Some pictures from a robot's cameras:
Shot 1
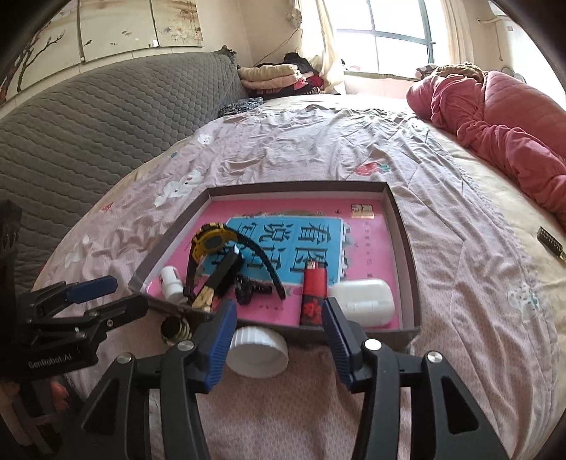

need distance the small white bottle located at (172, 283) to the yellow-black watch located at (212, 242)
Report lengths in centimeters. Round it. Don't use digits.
Seven centimetres

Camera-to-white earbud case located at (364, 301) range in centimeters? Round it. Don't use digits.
Sixteen centimetres

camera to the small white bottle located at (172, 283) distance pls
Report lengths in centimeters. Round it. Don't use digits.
Twenty-one centimetres

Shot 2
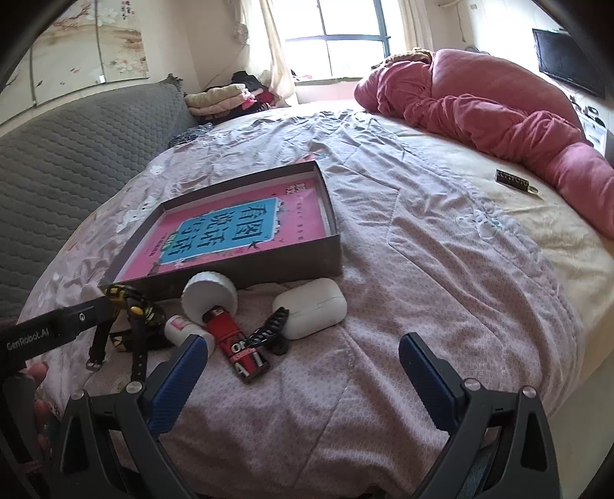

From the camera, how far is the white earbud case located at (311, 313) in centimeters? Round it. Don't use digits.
Eighteen centimetres

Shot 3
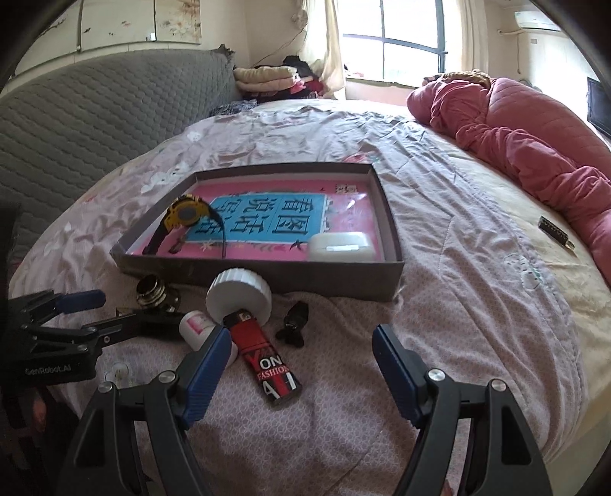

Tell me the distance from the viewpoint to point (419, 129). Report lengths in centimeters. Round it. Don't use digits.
Fifty-eight centimetres

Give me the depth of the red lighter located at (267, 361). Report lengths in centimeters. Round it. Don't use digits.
Fifteen centimetres

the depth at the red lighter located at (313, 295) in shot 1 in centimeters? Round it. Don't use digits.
Nineteen centimetres

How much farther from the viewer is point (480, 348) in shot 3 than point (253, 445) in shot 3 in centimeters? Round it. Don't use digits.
Three centimetres

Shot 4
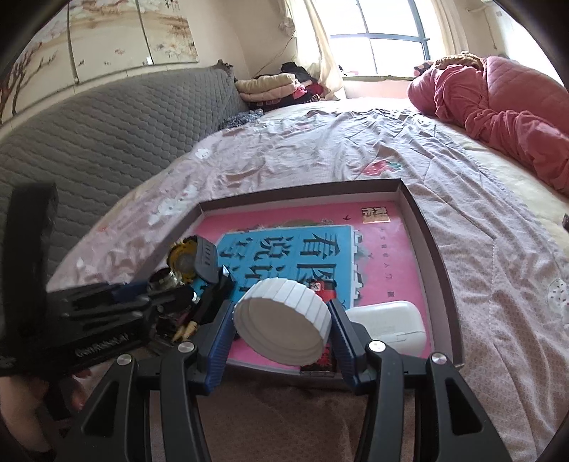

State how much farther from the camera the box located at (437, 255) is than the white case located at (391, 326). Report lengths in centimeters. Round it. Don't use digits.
Two centimetres

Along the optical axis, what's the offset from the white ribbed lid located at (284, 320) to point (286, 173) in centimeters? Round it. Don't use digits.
Thirty-one centimetres

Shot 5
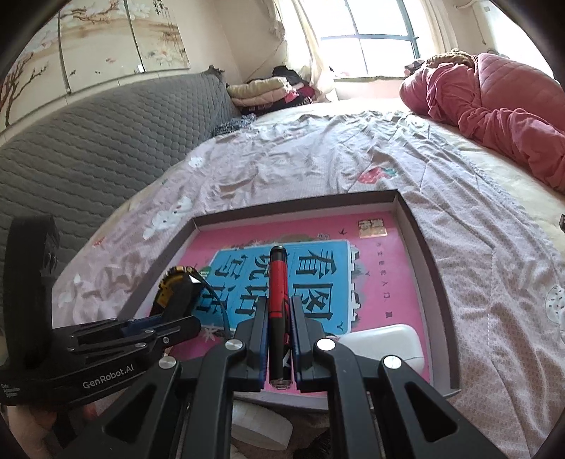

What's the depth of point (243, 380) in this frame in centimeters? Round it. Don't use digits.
Seven centimetres

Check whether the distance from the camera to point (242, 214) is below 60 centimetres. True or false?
True

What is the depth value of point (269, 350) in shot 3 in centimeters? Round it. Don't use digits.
Fifteen centimetres

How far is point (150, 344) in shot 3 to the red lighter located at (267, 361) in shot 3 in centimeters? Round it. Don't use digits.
Eleven centimetres

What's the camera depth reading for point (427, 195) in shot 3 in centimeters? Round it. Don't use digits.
Thirty-two centimetres

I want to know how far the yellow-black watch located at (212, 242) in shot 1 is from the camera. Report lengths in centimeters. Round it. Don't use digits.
Twenty-six centimetres

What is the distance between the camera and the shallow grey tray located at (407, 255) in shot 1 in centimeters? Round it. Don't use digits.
Nineteen centimetres

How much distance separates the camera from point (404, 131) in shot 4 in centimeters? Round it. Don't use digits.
Forty-six centimetres

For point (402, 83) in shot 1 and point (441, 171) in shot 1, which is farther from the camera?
Point (402, 83) in shot 1

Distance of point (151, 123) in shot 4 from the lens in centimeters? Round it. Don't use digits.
Seventy-seven centimetres

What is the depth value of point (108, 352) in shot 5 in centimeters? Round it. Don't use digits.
Eight centimetres

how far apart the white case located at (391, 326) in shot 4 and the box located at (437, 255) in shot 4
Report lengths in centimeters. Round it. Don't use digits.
Seven centimetres

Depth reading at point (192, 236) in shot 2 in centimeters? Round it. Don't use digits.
Thirty-one centimetres

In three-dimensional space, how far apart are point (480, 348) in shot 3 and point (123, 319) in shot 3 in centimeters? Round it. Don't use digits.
Twenty-seven centimetres

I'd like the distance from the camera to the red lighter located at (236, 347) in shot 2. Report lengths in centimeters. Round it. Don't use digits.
Seventeen centimetres

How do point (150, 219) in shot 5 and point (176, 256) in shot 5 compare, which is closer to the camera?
Point (176, 256) in shot 5

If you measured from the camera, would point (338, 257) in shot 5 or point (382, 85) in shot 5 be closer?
Point (338, 257) in shot 5

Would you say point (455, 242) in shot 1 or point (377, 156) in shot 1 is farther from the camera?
Point (377, 156) in shot 1

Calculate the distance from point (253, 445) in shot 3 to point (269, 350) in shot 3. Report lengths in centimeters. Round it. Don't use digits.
Seven centimetres

